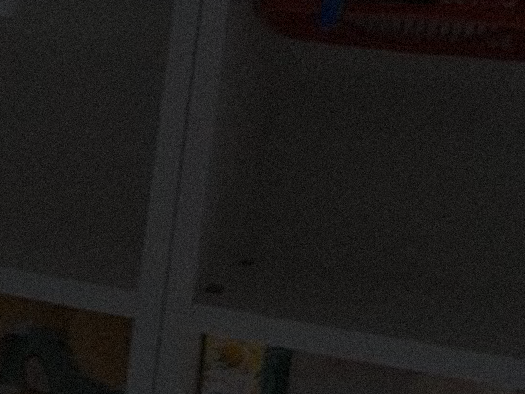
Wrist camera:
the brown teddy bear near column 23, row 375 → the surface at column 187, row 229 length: 28.9 centimeters
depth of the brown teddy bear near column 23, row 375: 69.1 centimeters
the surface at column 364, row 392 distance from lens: 72.7 centimeters
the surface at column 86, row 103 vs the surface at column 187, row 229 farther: the surface at column 86, row 103
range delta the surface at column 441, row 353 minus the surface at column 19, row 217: -26.5 centimeters
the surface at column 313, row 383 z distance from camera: 73.2 centimeters
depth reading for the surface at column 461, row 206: 70.0 centimeters
